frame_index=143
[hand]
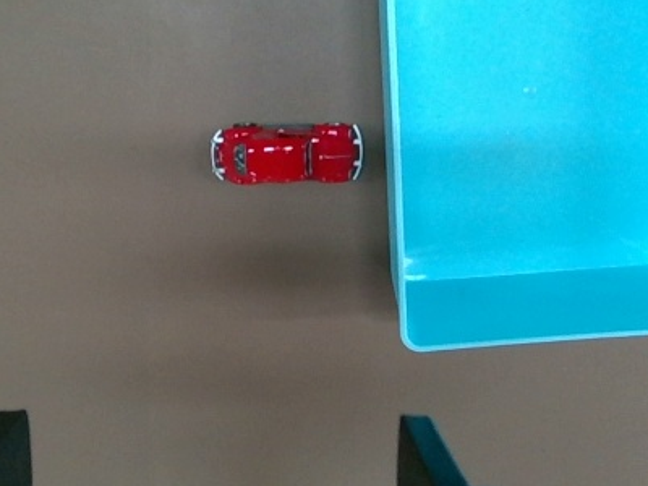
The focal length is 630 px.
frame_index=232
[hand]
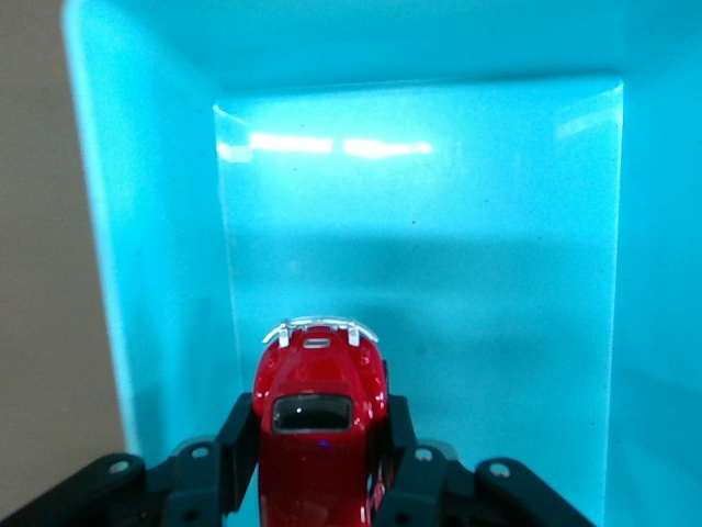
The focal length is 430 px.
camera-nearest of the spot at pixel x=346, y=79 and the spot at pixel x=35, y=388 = the spot at pixel x=346, y=79
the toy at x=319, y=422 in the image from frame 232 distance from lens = 12.2 cm
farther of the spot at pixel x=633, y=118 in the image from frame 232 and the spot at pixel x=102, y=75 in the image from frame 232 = the spot at pixel x=633, y=118 in the image from frame 232
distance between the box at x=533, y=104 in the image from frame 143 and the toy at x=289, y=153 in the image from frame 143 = 19.5 cm
